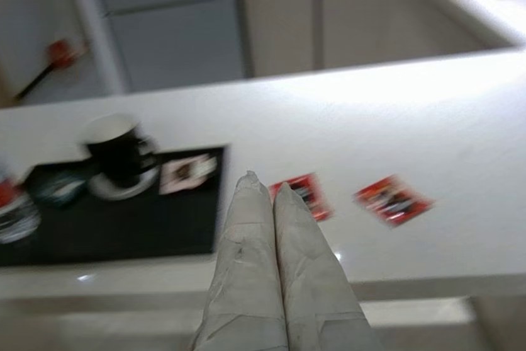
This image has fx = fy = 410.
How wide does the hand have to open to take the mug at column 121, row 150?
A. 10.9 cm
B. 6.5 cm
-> A.
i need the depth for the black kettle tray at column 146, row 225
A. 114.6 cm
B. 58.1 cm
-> B.
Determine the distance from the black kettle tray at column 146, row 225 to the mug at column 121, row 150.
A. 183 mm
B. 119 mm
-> B.
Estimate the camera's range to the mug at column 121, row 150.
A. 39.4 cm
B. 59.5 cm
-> B.
